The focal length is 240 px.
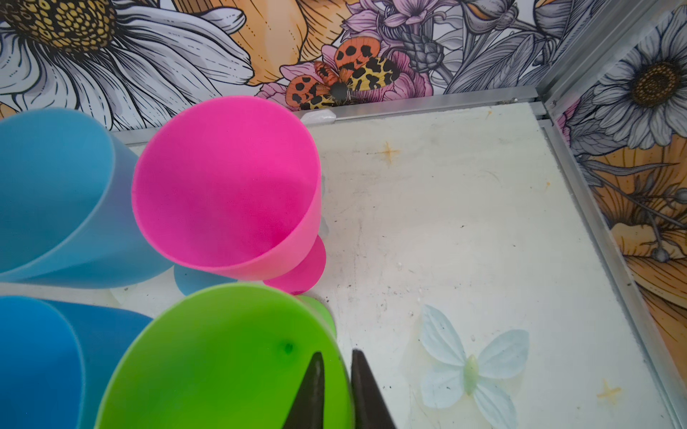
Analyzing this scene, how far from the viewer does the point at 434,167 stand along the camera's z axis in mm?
297

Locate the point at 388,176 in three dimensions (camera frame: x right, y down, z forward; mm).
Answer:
(64, -58, 294)

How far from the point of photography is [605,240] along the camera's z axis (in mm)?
314

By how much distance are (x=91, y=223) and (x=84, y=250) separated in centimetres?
1.3

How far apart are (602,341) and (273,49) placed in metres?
0.441

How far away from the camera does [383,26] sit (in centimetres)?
26.2

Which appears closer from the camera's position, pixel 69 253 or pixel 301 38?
pixel 69 253

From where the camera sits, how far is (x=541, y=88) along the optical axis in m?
0.355

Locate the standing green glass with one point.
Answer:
[223, 353]

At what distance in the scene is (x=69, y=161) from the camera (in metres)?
0.141

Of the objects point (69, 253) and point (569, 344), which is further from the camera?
point (569, 344)

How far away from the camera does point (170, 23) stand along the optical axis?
236 mm

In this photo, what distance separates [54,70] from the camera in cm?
26.3

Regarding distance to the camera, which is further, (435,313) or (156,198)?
(435,313)

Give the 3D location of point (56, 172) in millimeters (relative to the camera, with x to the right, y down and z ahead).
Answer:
(-164, -30, 141)

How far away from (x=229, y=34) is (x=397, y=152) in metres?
0.220

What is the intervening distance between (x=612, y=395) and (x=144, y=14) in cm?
54.7

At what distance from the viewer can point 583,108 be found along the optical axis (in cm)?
33.2
